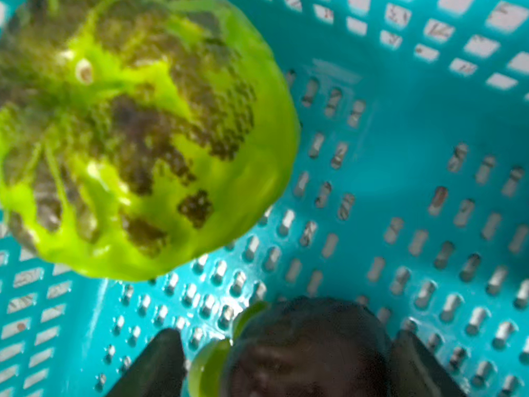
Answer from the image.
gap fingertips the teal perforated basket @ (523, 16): 0.096 metres
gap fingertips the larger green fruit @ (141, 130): 0.067 metres
